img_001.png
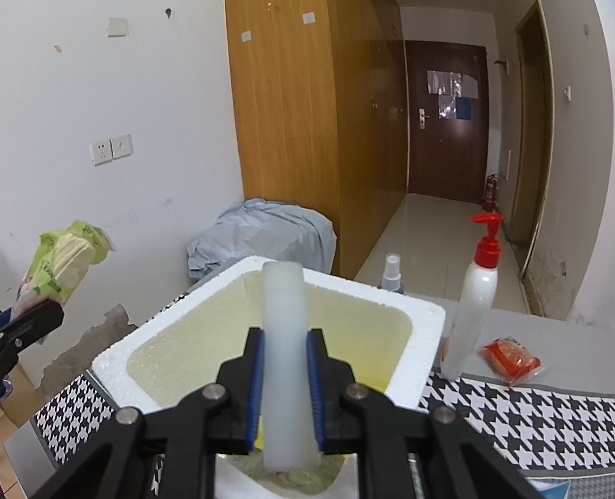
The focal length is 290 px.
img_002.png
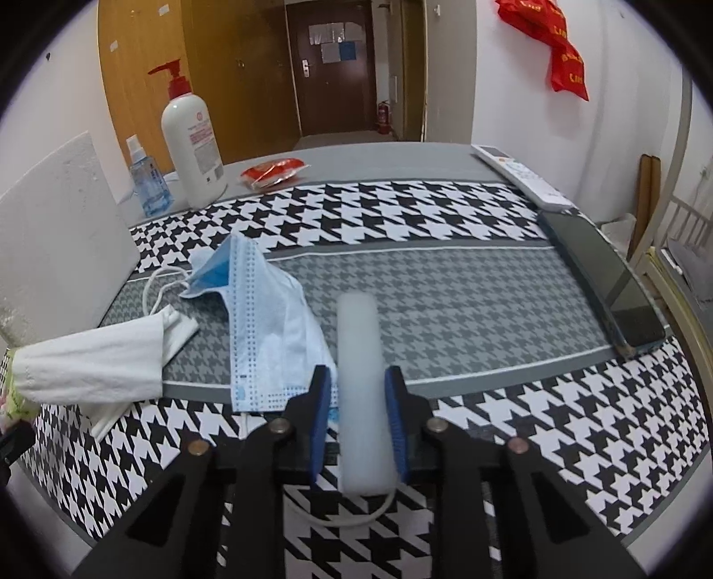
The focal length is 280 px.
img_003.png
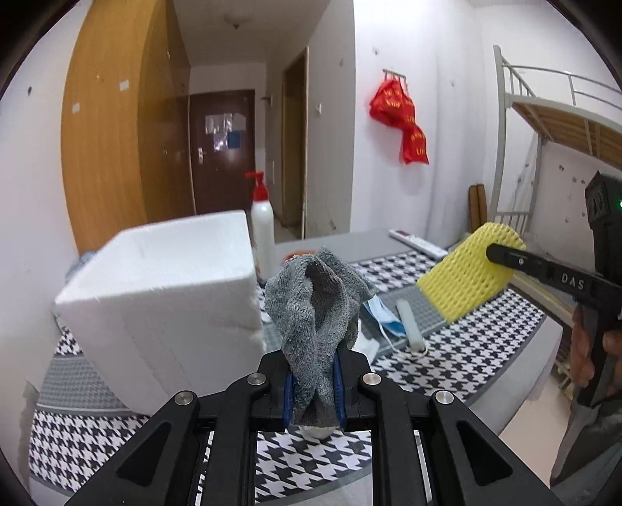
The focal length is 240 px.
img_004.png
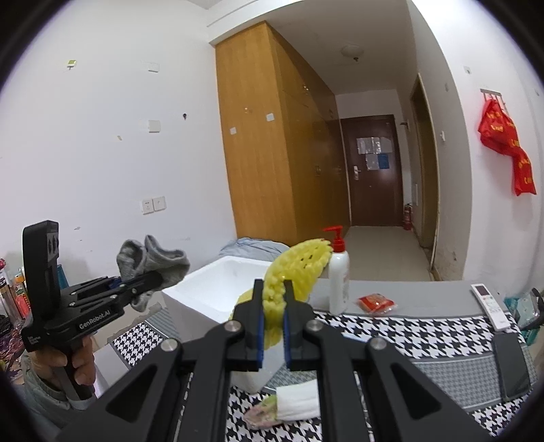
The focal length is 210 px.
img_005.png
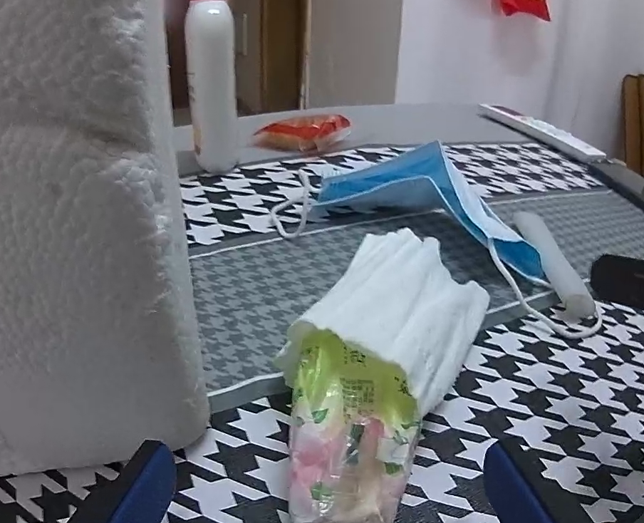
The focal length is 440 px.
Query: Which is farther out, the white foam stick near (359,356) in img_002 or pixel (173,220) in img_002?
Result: Pixel (173,220) in img_002
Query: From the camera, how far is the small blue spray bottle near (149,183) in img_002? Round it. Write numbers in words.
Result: Twenty-eight centimetres
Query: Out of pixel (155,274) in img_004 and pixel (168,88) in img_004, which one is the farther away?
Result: Pixel (168,88) in img_004
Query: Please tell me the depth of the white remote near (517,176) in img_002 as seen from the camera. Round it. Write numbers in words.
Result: Twenty-six centimetres
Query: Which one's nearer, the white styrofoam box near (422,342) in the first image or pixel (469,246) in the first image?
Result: The white styrofoam box near (422,342) in the first image
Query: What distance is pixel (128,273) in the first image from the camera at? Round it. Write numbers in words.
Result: One hundred five centimetres
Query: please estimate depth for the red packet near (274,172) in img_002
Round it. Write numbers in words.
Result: Twenty-eight centimetres
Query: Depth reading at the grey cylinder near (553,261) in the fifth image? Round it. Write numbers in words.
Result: Twenty-four centimetres
